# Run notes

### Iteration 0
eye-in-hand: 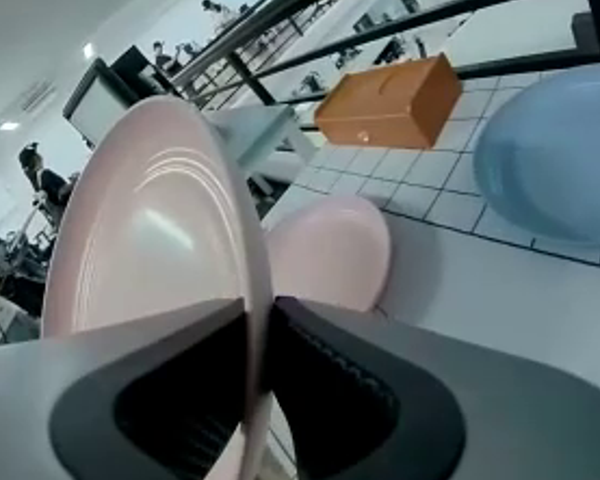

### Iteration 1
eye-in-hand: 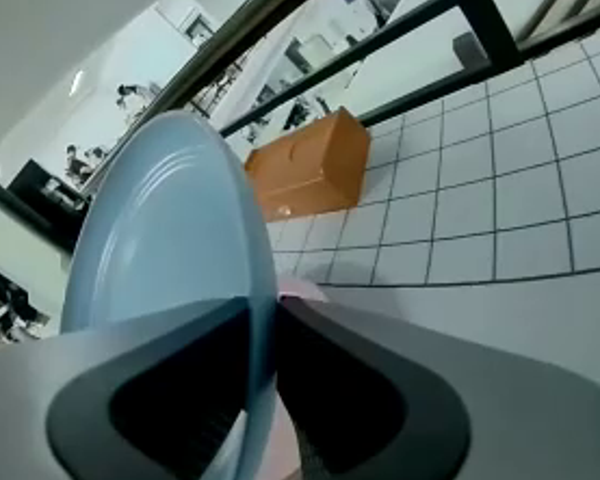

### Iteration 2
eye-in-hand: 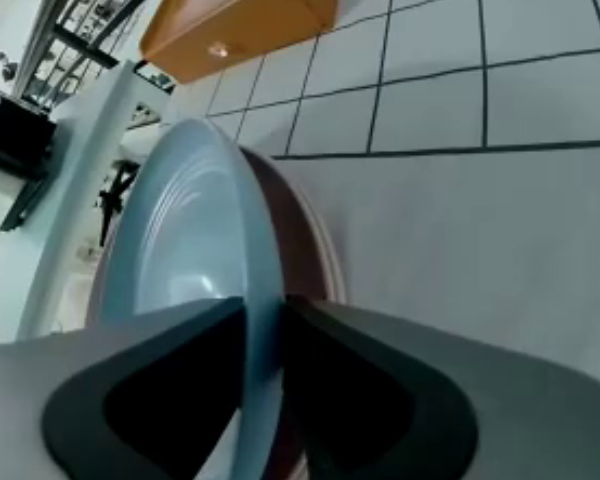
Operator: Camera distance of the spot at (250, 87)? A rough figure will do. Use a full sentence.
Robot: The spot at (250, 87) lies at roughly 29 cm from the camera.
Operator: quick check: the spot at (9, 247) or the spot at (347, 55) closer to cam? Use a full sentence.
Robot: Of the spot at (9, 247) and the spot at (347, 55), the lower depth value goes to the spot at (347, 55).
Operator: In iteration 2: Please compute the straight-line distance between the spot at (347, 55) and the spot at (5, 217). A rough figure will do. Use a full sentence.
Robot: The Euclidean distance from the spot at (347, 55) to the spot at (5, 217) measures 92 cm.
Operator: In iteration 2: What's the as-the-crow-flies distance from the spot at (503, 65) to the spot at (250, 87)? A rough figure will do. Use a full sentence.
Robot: From the spot at (503, 65) to the spot at (250, 87) it is 22 cm.
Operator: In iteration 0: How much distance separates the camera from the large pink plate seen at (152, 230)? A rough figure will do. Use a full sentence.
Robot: Relative to the camera, the large pink plate seen at (152, 230) sits at a depth of 19 cm.
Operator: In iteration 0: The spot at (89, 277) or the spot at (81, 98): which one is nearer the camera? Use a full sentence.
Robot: Of the spot at (89, 277) and the spot at (81, 98), the shallower in depth is the spot at (89, 277).
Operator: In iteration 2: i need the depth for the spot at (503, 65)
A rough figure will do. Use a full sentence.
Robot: The picture puts the spot at (503, 65) at a depth of 15 cm.
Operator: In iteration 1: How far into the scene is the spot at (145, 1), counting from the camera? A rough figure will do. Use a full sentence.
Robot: Relative to the camera, the spot at (145, 1) sits at a depth of 377 cm.
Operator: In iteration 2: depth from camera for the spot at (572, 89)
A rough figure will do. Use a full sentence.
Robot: In camera coordinates, the spot at (572, 89) has a depth of 13 cm.
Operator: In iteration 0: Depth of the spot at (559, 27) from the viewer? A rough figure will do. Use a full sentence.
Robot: The range from the camera to the spot at (559, 27) is 139 cm.
